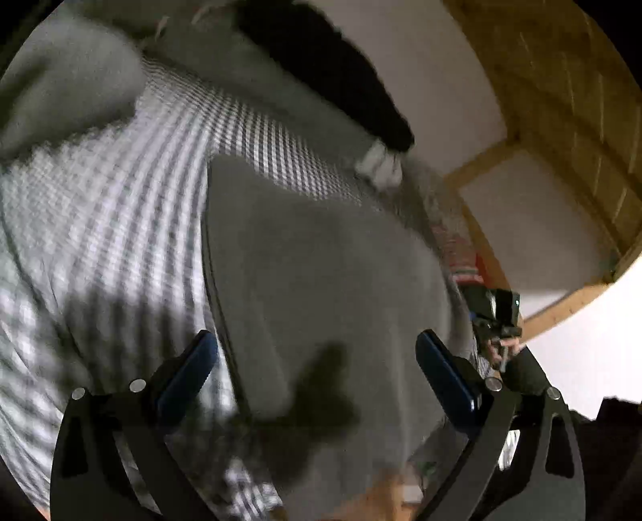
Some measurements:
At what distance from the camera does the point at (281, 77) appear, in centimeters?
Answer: Around 32.6 cm.
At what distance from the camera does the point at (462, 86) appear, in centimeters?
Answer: Around 94.2 cm.
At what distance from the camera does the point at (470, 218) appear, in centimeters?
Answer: Around 135.7 cm.
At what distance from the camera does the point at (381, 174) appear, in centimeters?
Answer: Around 59.6 cm.
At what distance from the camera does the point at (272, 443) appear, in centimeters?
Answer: Around 12.8 cm.
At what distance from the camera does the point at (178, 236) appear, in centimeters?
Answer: Around 15.6 cm.
